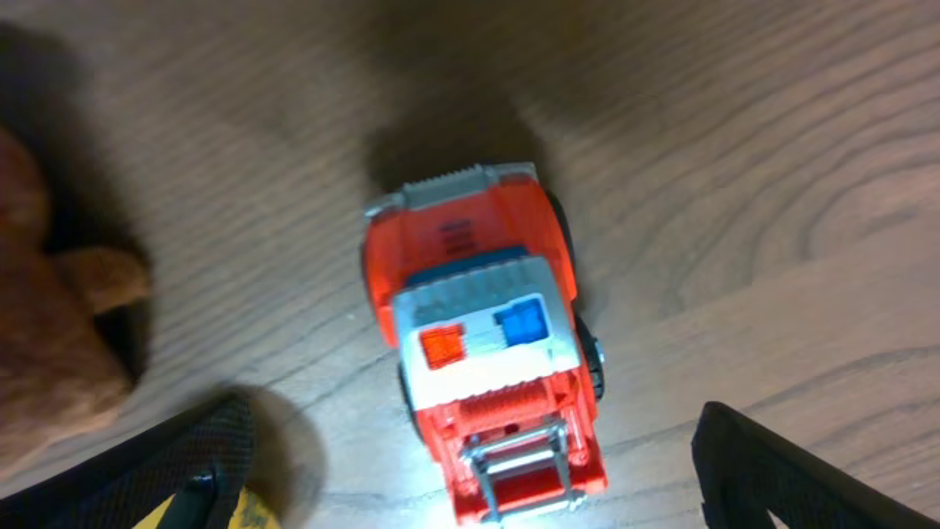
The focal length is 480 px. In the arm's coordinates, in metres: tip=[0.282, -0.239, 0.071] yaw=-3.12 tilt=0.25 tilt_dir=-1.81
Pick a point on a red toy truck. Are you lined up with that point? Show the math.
Red toy truck: pixel (467, 266)
Going straight down, the gripper lands at: (461, 404)
Offset right in the image: about 0.003 m
Offset up in the image: about 0.029 m
Image right, in the arm's axes = (cos(yaw), sin(yaw)) = (cos(-3.12), sin(-3.12)) = (-1.000, -0.022)
Image up, in the arm's axes = (-sin(yaw), cos(yaw)) = (0.022, -1.000)
Move = offset right * image right + offset up * image up = 0.003 * (-1.000, -0.022) + 0.029 * (0.022, -1.000) = (-0.002, -0.029) m
New position = tip + move = (0.282, -0.239) + (-0.002, -0.029) = (0.280, -0.268) m
Distance to move = sqrt((-0.002)^2 + (-0.029)^2) = 0.029 m
Lined up (within 0.02 m)? 0.029 >= 0.02, so no
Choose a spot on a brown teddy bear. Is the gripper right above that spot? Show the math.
Brown teddy bear: pixel (63, 376)
Going straight down, the gripper lands at: (461, 404)
Offset right in the image: about -0.115 m
Offset up in the image: about -0.008 m, ignoring height (the point only appears above the landing spot because of the viewpoint)
Image right, in the arm's axes = (cos(yaw), sin(yaw)) = (cos(-3.12), sin(-3.12)) = (-1.000, -0.022)
Image up, in the arm's axes = (-sin(yaw), cos(yaw)) = (0.022, -1.000)
Move = offset right * image right + offset up * image up = -0.115 * (-1.000, -0.022) + (-0.008) * (0.022, -1.000) = (0.115, 0.011) m
New position = tip + move = (0.282, -0.239) + (0.115, 0.011) = (0.397, -0.228) m
Distance to move = sqrt(0.115^2 + 0.011^2) = 0.116 m
Lined up (within 0.02 m)? 0.116 >= 0.02, so no
